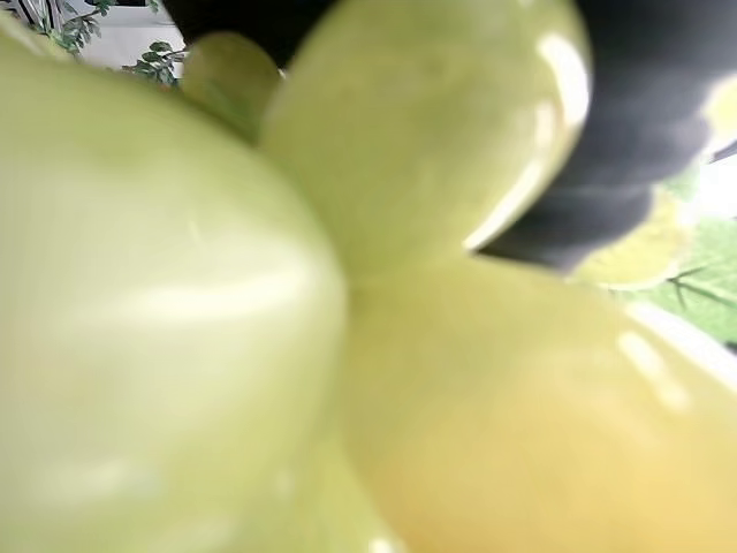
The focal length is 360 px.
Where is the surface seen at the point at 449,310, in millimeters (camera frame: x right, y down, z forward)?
(19, 3, 91)

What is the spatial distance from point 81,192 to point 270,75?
0.063 m

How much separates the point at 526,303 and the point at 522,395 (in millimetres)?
23

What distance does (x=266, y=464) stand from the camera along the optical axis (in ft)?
0.284

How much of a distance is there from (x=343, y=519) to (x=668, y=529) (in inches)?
2.93

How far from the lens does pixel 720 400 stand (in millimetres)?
90

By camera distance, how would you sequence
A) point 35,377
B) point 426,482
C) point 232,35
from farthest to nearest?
1. point 232,35
2. point 426,482
3. point 35,377

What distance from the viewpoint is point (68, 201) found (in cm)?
6.2

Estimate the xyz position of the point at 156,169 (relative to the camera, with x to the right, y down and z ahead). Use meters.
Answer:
(-0.044, -0.025, 0.072)

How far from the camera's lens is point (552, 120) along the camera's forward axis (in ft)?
0.256

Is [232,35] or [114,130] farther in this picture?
[232,35]

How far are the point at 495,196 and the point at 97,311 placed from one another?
3.27 inches

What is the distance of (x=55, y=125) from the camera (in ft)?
0.212

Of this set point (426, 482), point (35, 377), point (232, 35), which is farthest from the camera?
point (232, 35)

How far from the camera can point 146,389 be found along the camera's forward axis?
6.8 cm

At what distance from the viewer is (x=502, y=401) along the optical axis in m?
0.086

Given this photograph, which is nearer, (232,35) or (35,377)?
(35,377)

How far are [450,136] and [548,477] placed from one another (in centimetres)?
7.8

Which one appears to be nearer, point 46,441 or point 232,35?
point 46,441

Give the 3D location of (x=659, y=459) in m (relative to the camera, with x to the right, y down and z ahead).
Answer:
(0.070, 0.040, 0.089)

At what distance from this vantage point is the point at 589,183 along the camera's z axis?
0.323 ft

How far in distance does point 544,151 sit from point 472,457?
73 mm

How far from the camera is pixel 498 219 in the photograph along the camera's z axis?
8.9cm
